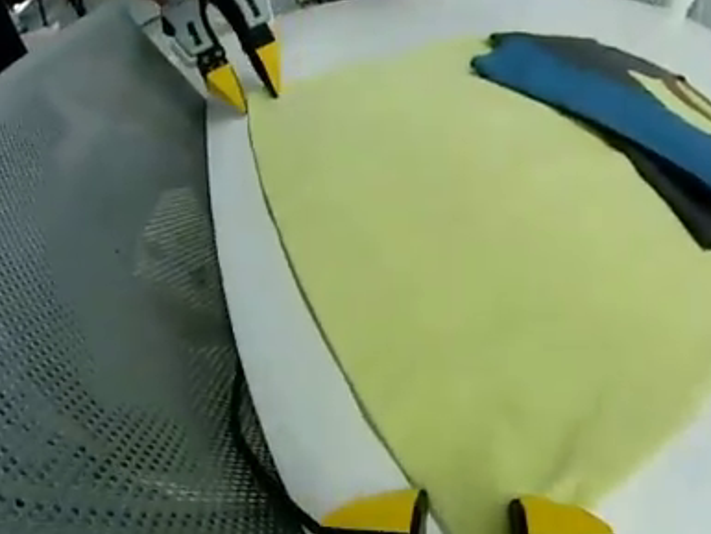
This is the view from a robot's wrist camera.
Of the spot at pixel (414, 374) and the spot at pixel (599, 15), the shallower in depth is the spot at pixel (414, 374).
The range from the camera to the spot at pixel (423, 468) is 5 inches.
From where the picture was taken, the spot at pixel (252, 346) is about 6 inches away.
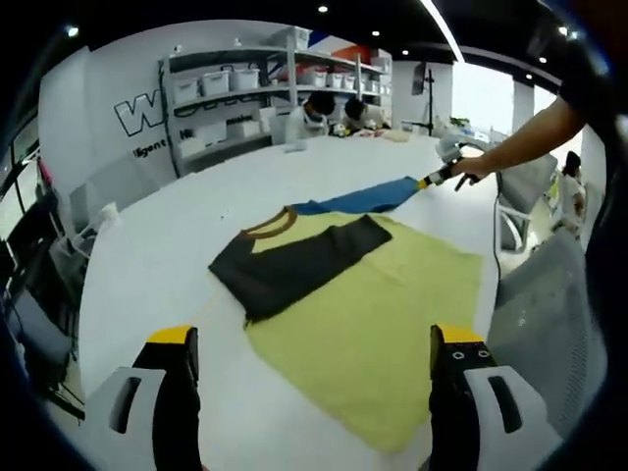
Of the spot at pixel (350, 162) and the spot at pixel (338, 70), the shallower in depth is the spot at pixel (350, 162).
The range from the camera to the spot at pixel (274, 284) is 12 inches.
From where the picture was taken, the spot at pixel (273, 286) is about 12 inches away.
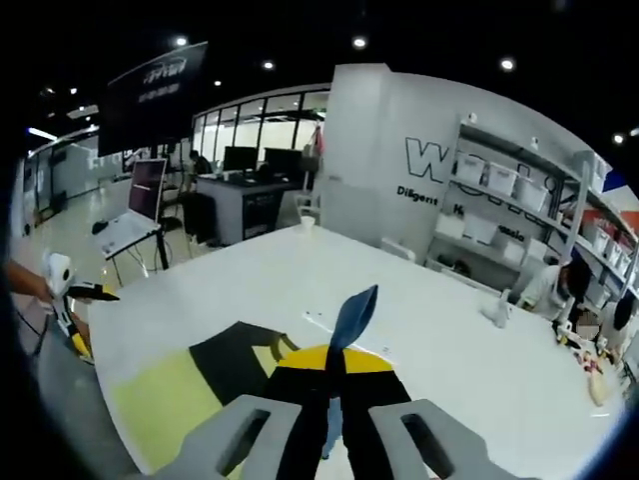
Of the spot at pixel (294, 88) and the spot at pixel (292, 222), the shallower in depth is the spot at pixel (292, 222).
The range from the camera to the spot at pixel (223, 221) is 92 inches.
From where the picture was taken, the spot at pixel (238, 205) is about 84 inches away.
